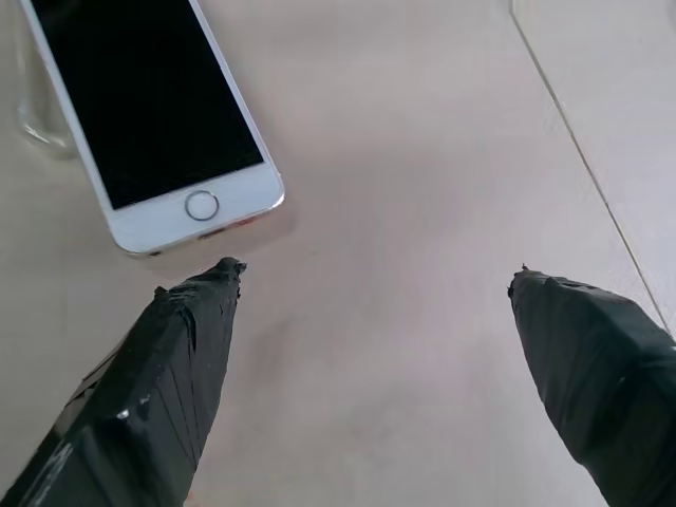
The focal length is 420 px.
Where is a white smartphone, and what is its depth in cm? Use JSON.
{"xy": [174, 153], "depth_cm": 13.8}
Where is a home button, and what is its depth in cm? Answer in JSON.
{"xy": [201, 203], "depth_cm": 13.7}
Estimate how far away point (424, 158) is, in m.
0.18
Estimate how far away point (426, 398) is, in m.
0.15
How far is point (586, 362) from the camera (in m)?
0.07
